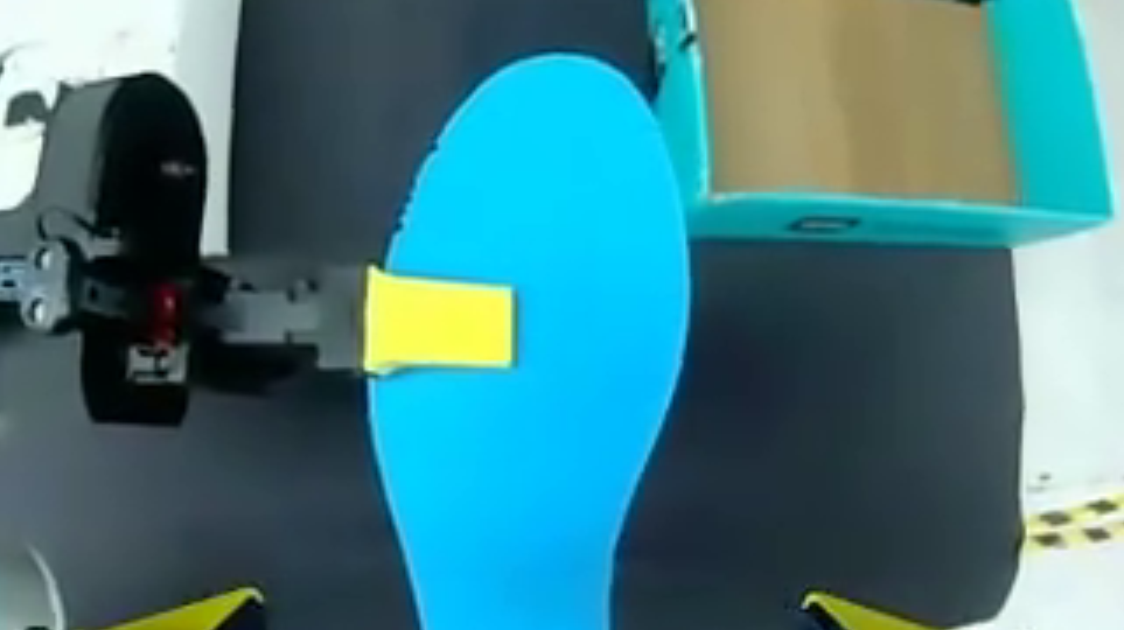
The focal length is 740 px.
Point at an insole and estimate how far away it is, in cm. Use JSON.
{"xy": [526, 432], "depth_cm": 20.9}
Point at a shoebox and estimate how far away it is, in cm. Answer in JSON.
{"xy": [866, 85], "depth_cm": 66.1}
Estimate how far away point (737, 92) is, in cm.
65.8
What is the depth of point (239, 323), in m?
0.19
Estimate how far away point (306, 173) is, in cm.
65.7
